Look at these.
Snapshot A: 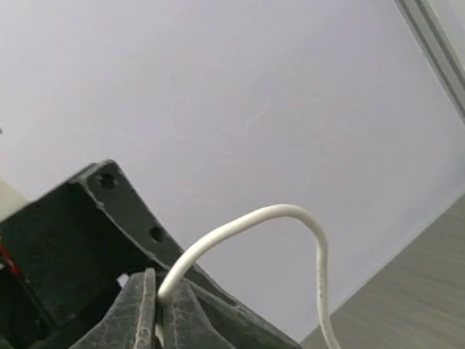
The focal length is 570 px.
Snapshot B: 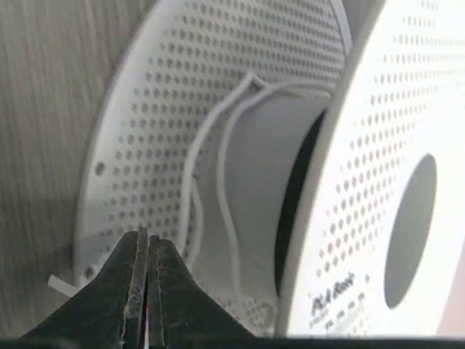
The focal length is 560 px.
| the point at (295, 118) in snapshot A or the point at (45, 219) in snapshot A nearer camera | the point at (45, 219) in snapshot A |
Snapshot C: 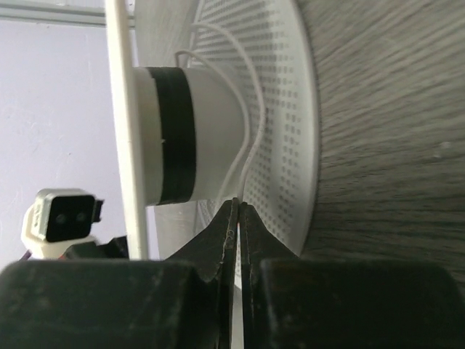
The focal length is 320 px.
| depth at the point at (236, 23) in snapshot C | 17.0 cm |
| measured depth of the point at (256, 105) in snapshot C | 15.7 cm |
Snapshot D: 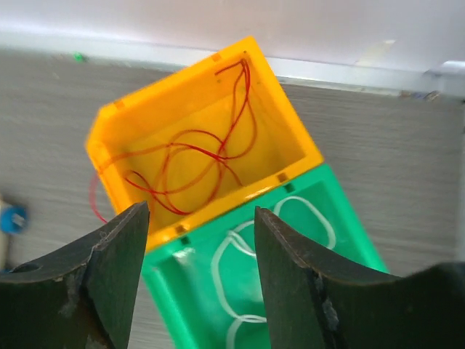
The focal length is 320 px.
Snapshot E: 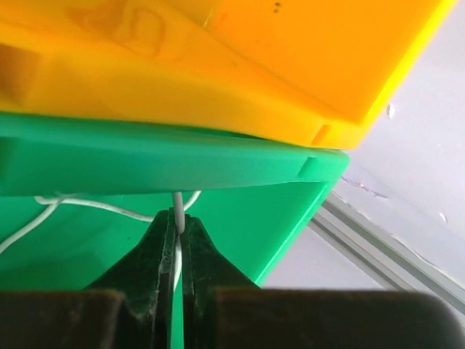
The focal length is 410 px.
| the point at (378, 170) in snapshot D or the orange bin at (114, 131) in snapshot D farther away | the point at (378, 170) in snapshot D |
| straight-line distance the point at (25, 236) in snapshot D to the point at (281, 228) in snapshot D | 31.1 cm |
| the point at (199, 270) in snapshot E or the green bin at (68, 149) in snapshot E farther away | the point at (199, 270) in snapshot E |
